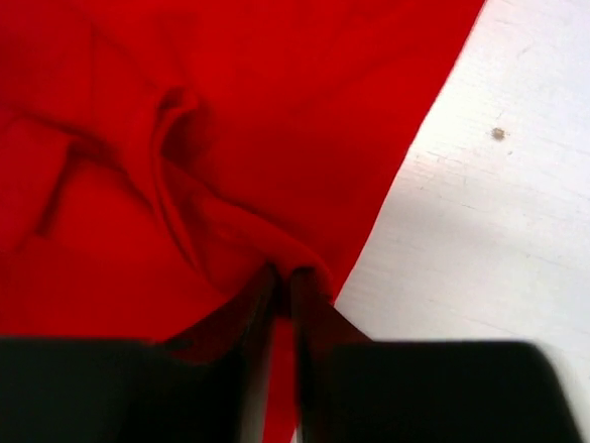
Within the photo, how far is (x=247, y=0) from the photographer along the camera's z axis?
6.99 inches

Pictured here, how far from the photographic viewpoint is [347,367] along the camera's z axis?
32 millimetres

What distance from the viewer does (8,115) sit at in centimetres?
18.6

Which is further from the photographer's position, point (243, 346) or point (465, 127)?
point (465, 127)

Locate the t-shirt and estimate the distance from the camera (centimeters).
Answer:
(230, 81), 18.5 centimeters

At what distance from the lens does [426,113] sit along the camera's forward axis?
188mm

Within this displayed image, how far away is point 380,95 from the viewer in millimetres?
185

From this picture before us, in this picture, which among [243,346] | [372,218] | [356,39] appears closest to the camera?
[243,346]

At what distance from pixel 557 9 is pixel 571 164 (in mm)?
72

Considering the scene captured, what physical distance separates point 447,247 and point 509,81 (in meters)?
0.09

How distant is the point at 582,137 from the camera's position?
0.19 m

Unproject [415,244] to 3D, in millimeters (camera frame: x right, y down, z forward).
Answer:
(62, 12, 204)

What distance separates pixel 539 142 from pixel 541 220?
0.04 meters

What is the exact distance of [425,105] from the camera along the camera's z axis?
18.7cm

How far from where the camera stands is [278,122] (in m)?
0.19

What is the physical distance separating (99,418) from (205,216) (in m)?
0.15

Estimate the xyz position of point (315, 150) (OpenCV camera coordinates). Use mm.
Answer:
(10, -34, 191)

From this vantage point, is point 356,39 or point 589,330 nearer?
point 356,39
